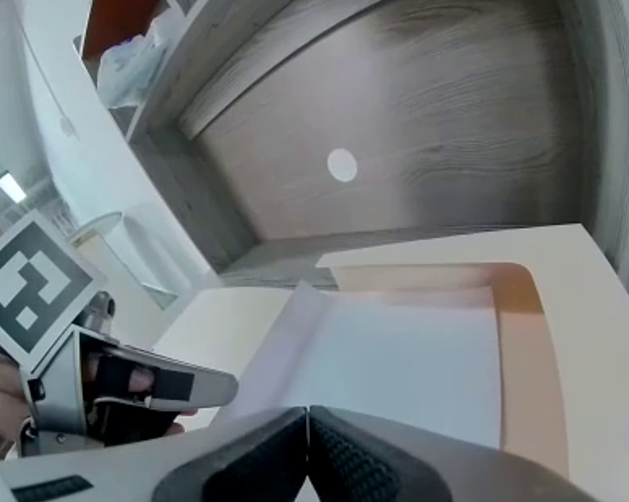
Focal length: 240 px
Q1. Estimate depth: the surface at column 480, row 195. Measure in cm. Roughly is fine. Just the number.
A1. 27

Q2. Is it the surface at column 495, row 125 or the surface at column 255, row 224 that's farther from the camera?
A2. surface at column 255, row 224

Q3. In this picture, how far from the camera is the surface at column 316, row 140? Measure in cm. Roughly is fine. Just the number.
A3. 35

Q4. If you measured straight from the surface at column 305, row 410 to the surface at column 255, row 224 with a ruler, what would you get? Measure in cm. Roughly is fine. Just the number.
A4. 50

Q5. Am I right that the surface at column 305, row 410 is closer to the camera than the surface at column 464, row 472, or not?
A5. Nope

